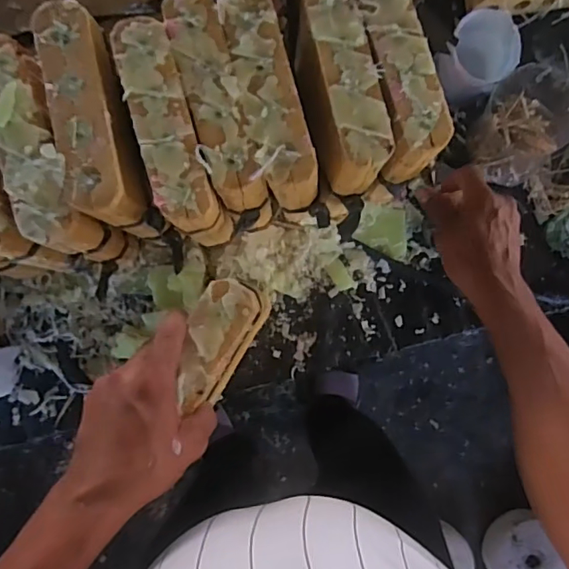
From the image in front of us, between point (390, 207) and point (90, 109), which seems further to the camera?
point (390, 207)

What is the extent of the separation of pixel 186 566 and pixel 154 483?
0.213 ft

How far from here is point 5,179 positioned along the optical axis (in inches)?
17.37

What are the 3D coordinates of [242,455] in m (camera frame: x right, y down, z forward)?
(-0.111, 0.469, 1.397)

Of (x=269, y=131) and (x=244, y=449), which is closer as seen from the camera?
(x=269, y=131)

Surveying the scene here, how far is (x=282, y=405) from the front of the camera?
1417 mm

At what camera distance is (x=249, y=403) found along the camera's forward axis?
142.4 centimetres

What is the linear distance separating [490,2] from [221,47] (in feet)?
1.23

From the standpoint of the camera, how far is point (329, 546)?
0.31 metres

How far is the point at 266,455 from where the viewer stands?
4.600 feet

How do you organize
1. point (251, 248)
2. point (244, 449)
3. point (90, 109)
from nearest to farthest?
point (90, 109)
point (251, 248)
point (244, 449)

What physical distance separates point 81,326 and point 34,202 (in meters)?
0.24

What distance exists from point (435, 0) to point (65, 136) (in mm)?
500

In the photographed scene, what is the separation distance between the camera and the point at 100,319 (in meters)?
0.64

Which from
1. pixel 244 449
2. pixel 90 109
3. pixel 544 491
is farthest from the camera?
pixel 244 449

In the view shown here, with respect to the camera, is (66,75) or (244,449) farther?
(244,449)

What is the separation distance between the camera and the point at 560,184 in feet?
2.13

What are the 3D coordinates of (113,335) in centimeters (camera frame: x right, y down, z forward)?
(-20.5, 6.4, 64.9)

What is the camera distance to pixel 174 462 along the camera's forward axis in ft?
1.23

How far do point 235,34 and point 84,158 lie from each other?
15.8 cm

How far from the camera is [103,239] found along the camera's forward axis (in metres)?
0.51

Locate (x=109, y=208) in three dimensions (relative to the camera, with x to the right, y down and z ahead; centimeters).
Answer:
(-13.8, -5.9, 43.6)

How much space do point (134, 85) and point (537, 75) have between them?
16.44 inches
